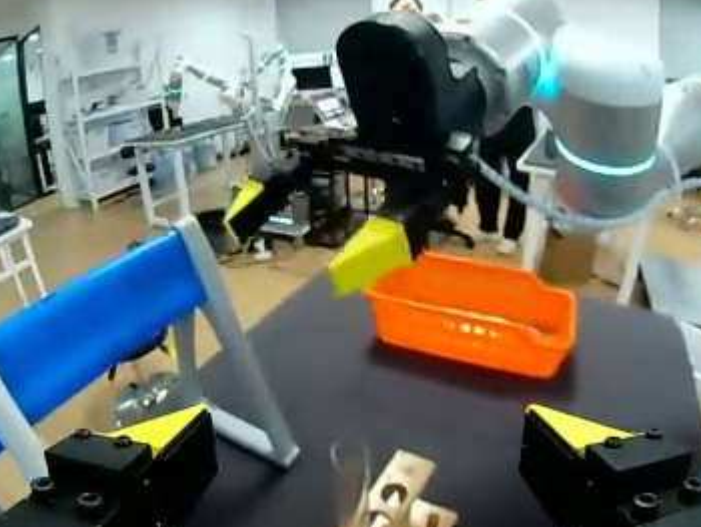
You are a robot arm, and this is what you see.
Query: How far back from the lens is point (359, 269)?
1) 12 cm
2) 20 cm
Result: 2
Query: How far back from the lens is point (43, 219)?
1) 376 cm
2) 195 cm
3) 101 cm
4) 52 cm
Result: 1
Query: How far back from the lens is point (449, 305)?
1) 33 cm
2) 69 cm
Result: 2
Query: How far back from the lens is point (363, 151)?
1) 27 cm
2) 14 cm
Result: 1
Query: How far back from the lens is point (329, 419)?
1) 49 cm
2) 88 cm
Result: 1
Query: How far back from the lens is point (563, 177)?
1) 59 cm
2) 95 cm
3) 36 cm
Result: 3
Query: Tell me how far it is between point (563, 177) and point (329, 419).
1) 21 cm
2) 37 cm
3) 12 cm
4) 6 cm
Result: 2
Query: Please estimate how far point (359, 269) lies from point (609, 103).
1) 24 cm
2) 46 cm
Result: 1
